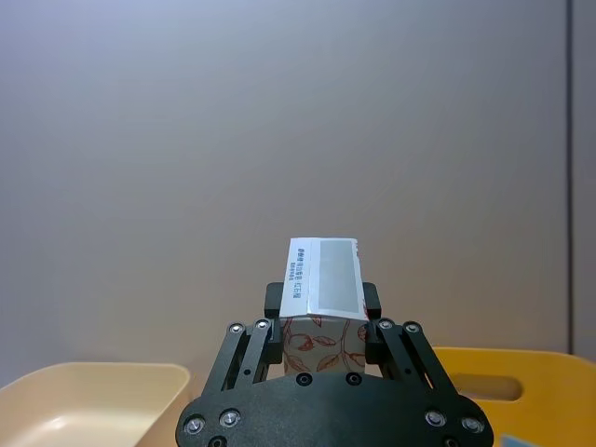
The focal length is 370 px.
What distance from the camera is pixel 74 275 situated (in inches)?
20.85

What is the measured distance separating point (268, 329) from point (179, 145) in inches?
14.95

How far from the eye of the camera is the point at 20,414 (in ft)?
1.592

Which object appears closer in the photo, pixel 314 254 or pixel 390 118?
pixel 314 254

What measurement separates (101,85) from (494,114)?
48.7cm

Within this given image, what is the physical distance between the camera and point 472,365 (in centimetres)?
40.7

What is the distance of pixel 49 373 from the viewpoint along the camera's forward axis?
519 mm

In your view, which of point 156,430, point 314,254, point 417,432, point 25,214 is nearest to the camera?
point 417,432

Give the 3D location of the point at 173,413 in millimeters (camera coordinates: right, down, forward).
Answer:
(-145, 220, 419)

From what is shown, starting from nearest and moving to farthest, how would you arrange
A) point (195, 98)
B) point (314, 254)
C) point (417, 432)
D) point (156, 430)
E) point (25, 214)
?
point (417, 432) → point (314, 254) → point (156, 430) → point (195, 98) → point (25, 214)

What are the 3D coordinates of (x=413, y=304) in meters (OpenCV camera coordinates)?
(0.132, 0.094, 0.422)

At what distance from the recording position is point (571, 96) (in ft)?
1.193

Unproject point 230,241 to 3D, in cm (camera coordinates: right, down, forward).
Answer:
(-8.8, 2.3, 46.6)

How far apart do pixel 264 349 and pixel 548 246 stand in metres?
0.368

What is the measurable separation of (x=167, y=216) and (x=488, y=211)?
0.390 m

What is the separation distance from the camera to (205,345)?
49.2 centimetres

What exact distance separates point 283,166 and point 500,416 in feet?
1.229

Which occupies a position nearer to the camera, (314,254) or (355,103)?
(314,254)

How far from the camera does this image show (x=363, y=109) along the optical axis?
413 millimetres

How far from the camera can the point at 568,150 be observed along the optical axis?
0.369 metres

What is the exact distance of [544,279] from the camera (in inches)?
15.29

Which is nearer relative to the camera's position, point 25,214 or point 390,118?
point 390,118

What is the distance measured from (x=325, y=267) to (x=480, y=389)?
0.355 m
